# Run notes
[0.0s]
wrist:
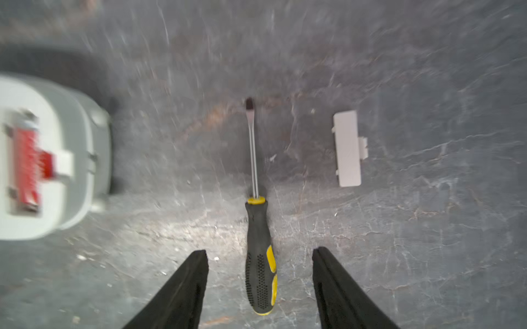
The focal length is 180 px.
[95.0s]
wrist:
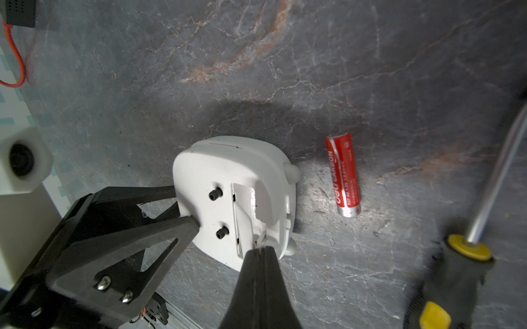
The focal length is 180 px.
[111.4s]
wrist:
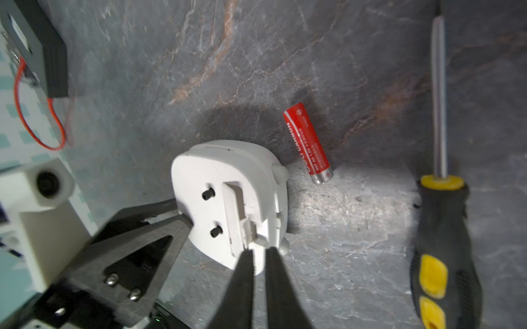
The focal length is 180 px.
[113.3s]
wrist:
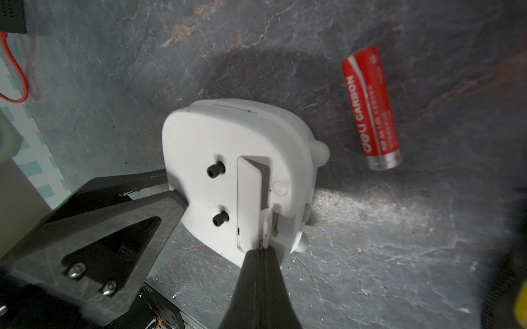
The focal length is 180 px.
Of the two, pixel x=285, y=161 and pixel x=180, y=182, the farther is pixel x=180, y=182.
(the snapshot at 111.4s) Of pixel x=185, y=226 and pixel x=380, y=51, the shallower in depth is pixel x=380, y=51.
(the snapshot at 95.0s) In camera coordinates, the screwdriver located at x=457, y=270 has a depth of 9.1 centimetres.
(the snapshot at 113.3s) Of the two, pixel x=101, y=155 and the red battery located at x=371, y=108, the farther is pixel x=101, y=155.
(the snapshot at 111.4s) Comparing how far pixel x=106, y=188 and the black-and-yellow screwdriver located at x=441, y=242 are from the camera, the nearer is the black-and-yellow screwdriver located at x=441, y=242.
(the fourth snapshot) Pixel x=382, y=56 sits 7.8 centimetres from the camera.
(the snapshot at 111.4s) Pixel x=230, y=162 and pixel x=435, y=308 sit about 12.8 centimetres from each other.
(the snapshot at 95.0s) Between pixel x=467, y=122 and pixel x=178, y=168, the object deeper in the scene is pixel x=178, y=168.
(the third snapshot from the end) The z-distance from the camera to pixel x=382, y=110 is 9.9 centimetres.
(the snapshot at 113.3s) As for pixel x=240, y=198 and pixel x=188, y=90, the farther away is pixel x=188, y=90.
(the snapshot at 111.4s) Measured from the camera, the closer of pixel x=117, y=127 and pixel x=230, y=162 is pixel x=230, y=162.
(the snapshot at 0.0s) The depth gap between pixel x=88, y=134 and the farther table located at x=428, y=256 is 4.9 centimetres.
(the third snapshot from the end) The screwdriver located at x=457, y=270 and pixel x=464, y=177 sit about 4.3 centimetres from each other.
